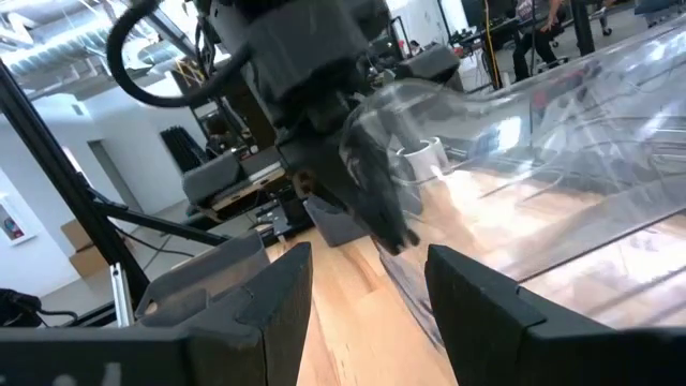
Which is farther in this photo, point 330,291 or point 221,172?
point 330,291

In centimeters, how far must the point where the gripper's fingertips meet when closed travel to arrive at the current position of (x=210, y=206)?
12.2

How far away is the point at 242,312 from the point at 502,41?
4377 mm

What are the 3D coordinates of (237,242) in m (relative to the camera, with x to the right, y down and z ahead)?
(-0.184, 0.086, 0.616)

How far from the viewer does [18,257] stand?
4062 mm

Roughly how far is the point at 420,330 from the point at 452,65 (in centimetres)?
26.3

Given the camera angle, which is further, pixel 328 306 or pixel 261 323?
pixel 328 306

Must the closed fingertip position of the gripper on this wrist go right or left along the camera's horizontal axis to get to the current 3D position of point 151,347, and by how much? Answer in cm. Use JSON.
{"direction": "left", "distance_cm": 2.9}

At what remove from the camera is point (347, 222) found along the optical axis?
0.59 metres

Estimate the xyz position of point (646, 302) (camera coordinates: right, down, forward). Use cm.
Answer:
(25.7, 9.1, 28.9)

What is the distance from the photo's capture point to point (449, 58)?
21.6 cm

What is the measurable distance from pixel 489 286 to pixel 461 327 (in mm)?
14

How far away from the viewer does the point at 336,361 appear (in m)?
0.37

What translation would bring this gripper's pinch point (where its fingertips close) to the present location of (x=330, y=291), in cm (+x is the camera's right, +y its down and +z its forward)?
(-2.5, 11.8, 38.1)

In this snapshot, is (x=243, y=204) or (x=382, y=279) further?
(x=382, y=279)

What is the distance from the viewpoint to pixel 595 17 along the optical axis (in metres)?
4.51

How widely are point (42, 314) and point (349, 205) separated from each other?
848 mm

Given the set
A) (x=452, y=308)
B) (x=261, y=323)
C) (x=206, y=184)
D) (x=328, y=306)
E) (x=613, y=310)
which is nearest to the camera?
(x=261, y=323)

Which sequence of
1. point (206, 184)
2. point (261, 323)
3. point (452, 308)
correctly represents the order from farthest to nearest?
point (206, 184)
point (452, 308)
point (261, 323)

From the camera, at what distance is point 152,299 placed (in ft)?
1.86

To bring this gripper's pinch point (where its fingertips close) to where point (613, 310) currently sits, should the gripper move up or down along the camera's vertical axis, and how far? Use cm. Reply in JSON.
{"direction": "down", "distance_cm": 8.1}

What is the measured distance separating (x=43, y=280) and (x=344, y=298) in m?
5.26

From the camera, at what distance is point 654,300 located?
289mm

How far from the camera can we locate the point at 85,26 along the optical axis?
371.6cm

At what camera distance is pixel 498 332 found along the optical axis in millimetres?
67

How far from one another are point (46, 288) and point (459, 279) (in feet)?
18.35

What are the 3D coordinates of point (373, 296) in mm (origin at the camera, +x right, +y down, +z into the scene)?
(41, 130, 441)
